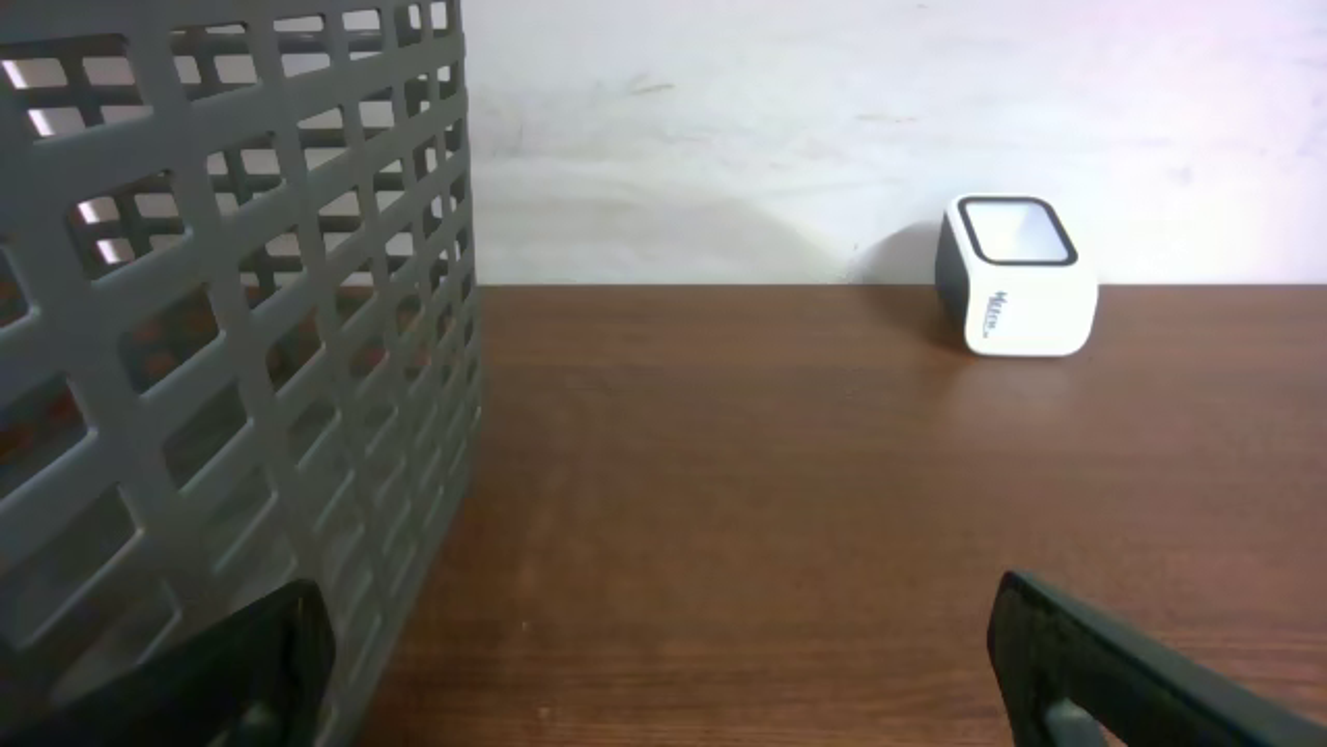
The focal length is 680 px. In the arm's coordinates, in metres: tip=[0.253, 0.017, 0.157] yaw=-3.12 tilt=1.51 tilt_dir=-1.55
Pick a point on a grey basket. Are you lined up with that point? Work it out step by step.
Grey basket: pixel (195, 158)
Where the gripper would land, going straight down: below the picture
Offset right in the picture ≈ -0.090 m
Offset up in the picture ≈ 0.067 m
Picture right, in the arm's axes = (cos(yaw), sin(yaw)) = (cos(-3.12), sin(-3.12)) = (-1.000, -0.022)
Picture up, in the arm's axes = (-sin(yaw), cos(yaw)) = (0.022, -1.000)
Move = offset right × picture right + offset up × picture up = -0.090 × (-1.000, -0.022) + 0.067 × (0.022, -1.000) = (0.091, -0.065) m
Goal = tip + move = (0.253, 0.017) + (0.091, -0.065) = (0.344, -0.048) m
Length of the move = √(0.091² + (-0.065)²) = 0.112 m
Lined up (within 0.02 m)? 0.112 ≥ 0.02, so no
